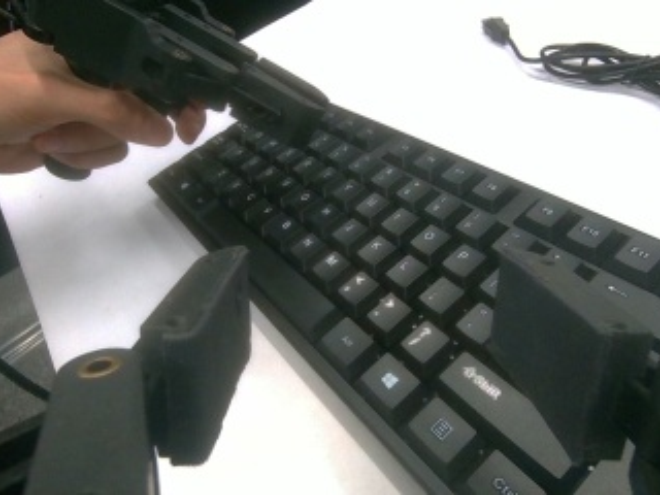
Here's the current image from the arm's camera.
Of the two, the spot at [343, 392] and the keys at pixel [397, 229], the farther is the keys at pixel [397, 229].
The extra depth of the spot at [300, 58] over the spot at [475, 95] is 11.6 centimetres.
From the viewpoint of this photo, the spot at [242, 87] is 20.4 centimetres away.
